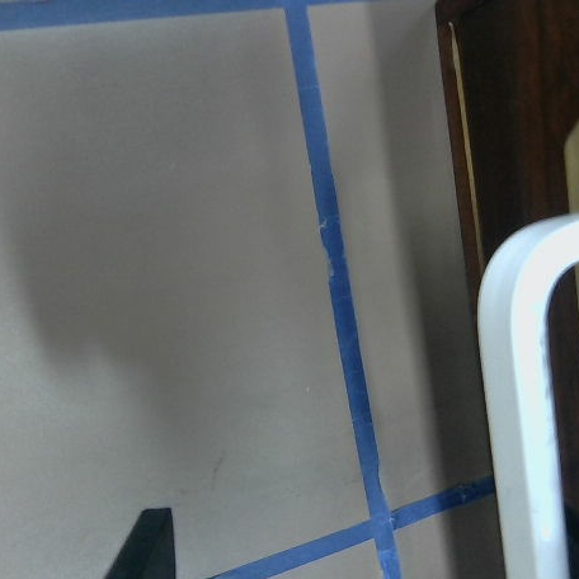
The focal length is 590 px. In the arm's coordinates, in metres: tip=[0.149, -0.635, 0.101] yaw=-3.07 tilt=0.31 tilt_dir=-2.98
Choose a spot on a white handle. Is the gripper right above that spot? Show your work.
White handle: at (527, 266)
Where the gripper would land: (262, 419)
Gap right in the image ≈ 0.035 m
Gap up in the image ≈ 0.068 m
Image right, in the arm's axes = (cos(yaw), sin(yaw)) = (cos(-3.07), sin(-3.07)) = (-0.997, -0.072)
Image up, in the arm's axes = (-sin(yaw), cos(yaw)) = (0.072, -0.997)
Move = gap right * image right + gap up * image up = 0.035 * (-0.997, -0.072) + 0.068 * (0.072, -0.997) = (-0.030, -0.070) m
Target = tip + move = (0.149, -0.635) + (-0.030, -0.070) = (0.119, -0.705) m
Length of the move = sqrt((-0.030)^2 + (-0.070)^2) = 0.076 m
Lined up (within 0.02 m)? 0.076 >= 0.02, so no
